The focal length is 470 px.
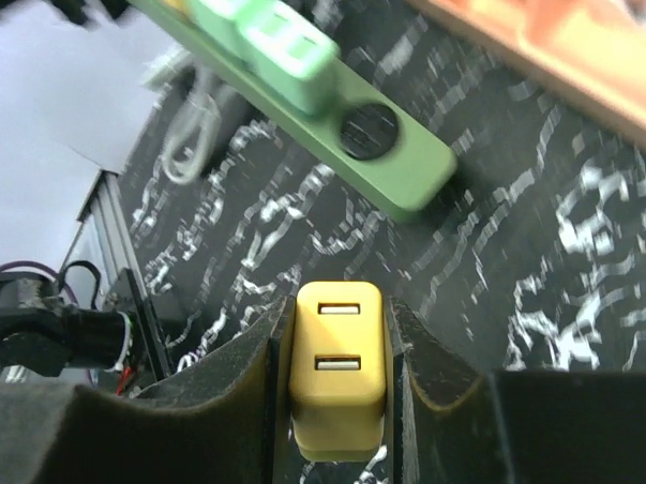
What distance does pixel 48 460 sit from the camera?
3.4 cm

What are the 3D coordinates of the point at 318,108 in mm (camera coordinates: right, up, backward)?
(-2, 67, -237)

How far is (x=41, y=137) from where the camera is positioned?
0.672 m

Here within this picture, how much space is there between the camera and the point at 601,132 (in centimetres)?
21.3

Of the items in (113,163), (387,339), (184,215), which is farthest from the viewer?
(113,163)

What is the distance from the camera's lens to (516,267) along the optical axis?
229mm

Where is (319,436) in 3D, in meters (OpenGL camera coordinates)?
(-0.001, -0.050, -0.120)

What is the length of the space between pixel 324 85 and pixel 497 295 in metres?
0.136

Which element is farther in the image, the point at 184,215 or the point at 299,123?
the point at 184,215

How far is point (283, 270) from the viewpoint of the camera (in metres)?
0.368

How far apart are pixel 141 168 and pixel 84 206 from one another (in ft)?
0.582

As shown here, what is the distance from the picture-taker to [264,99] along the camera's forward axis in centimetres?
24.9

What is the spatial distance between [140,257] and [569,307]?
495 millimetres

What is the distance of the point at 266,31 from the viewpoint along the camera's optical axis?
0.214m

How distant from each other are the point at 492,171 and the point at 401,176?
0.202 ft

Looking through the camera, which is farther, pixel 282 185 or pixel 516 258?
pixel 282 185

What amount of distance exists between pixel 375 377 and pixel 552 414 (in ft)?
0.291

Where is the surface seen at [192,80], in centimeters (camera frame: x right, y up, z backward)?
(-16.0, 19.9, -59.4)

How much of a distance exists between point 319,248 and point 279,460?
9.83 inches

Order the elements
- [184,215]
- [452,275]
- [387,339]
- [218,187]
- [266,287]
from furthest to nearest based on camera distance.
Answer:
1. [184,215]
2. [218,187]
3. [266,287]
4. [452,275]
5. [387,339]

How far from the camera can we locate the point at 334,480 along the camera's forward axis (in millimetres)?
282

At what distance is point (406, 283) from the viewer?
0.278m

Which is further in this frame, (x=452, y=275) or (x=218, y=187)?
(x=218, y=187)
